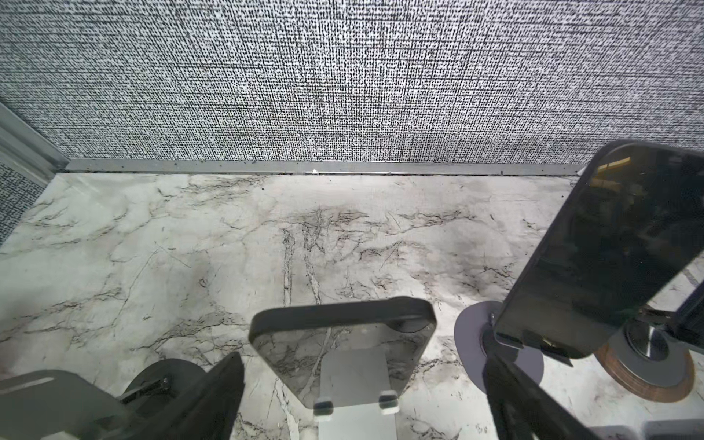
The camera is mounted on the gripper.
<question>Checking: how far is the spot at pixel (641, 73) from my camera right now? Report lengths in millimetres. Leave out the unit.</question>
<answer>297</answer>
<question>What distance separates the spot at pixel (333, 360) from the camera? Report lengths in millimetres. Leave out the unit.</question>
<answer>113</answer>
<question>Depth to the spot at pixel (178, 165), please. Report lengths in millimetres. Leave out the unit.</question>
<answer>377</answer>
<question>need distance the spot at pixel (640, 109) to the spot at pixel (178, 165)
Report lengths in millimetres. Leave out the unit.</question>
<answer>662</answer>
<question>Using depth, how far is the spot at pixel (641, 73) from the spot at pixel (333, 360)? Report lengths in millimetres. Leave out the unit.</question>
<answer>458</answer>
